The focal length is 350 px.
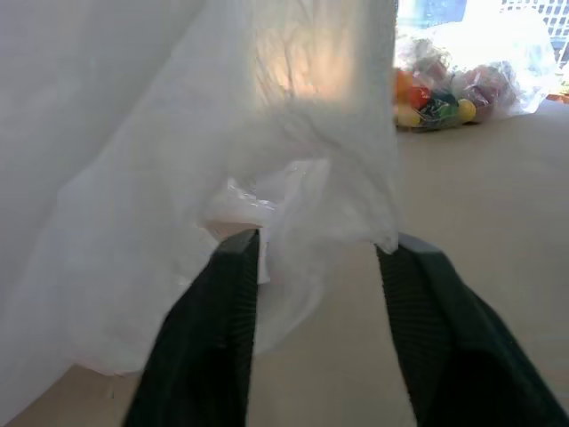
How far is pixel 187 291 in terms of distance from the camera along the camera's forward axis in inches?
2.87

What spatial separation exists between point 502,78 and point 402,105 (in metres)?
0.21

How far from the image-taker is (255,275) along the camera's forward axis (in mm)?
81

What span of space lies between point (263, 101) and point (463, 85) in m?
0.53

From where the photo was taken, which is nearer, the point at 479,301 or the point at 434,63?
the point at 479,301

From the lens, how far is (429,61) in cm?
56.2

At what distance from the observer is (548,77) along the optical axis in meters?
0.60

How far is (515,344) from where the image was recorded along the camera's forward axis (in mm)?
63

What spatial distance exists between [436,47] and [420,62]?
0.164ft

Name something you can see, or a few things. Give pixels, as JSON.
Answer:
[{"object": "bag", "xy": [293, 205]}]

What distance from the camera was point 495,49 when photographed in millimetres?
598

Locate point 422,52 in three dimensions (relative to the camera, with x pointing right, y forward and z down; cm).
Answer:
(22.7, 56.9, -27.2)

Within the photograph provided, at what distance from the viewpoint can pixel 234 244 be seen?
0.263 ft

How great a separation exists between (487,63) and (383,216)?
2.117 ft

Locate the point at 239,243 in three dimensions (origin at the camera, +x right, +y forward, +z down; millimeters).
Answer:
(-10, 80, 6)

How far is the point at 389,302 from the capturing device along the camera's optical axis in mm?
87

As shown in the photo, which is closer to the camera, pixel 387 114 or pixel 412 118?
pixel 387 114
